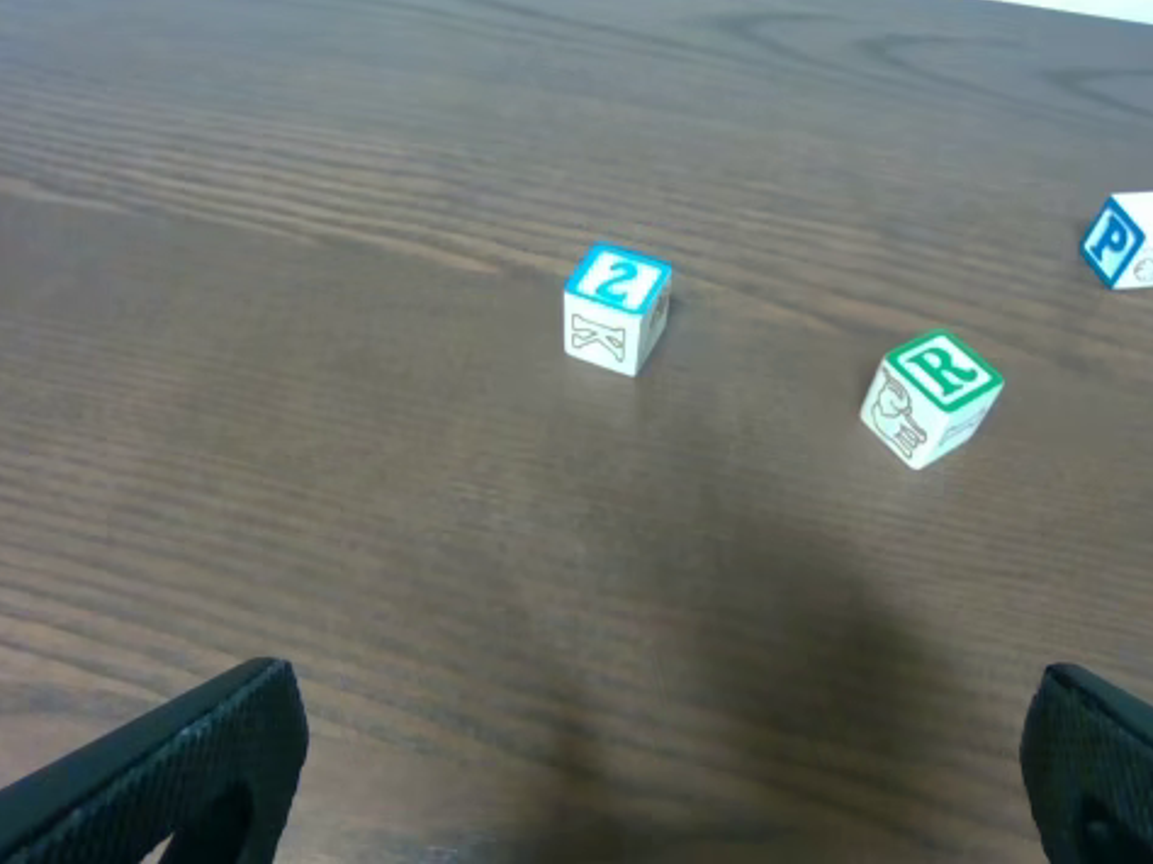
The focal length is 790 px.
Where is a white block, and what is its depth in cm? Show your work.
Location: (616, 288)
Edges: (595, 364), (632, 254)
Apparent size = sqrt((632 - 595)^2 + (364 - 254)^2) = 116 px
Physical size: about 4.1 cm
Distance = focal length * physical size / apparent size = 790 * 4.1 / 116 = 27.9 cm
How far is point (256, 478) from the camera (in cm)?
24.4
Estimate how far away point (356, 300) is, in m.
0.297
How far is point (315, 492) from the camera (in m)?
0.243
